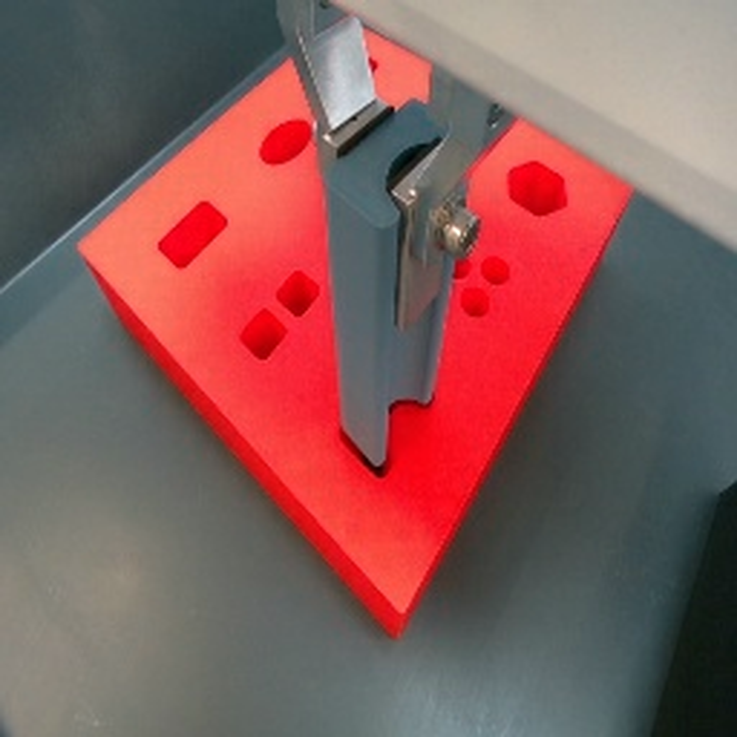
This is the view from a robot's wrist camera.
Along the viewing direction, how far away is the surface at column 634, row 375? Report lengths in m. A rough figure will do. About 0.26m.
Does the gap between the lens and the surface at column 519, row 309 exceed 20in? No
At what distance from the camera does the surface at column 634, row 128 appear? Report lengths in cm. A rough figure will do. 6cm or so.
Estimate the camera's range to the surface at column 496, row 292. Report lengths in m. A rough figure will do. It's roughly 0.23m from the lens.
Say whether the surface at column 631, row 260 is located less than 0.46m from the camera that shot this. Yes
